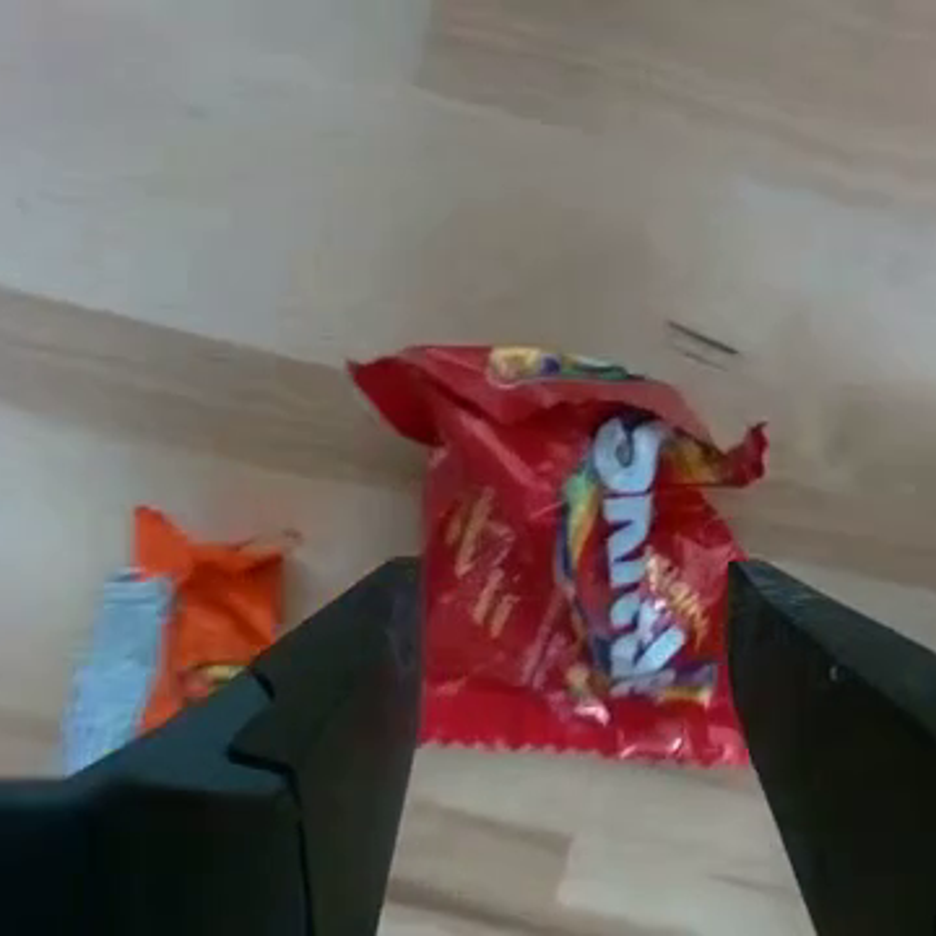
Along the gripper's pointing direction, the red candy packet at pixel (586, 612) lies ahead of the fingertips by 0.011 metres.
